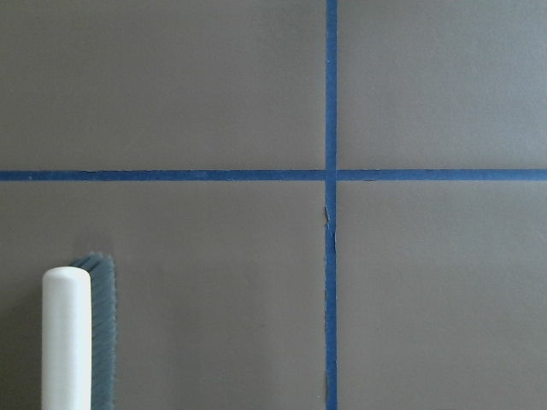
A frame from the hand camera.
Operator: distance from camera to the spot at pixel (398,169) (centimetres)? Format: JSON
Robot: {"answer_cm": 35.9}
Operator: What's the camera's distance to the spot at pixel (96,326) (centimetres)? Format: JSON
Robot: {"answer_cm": 37.0}
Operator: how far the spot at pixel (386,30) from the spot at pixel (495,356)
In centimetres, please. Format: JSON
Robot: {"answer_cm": 31.0}
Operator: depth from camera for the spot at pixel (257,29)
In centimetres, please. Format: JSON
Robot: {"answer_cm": 37.1}
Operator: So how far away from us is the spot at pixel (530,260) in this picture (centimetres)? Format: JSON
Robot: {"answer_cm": 35.0}
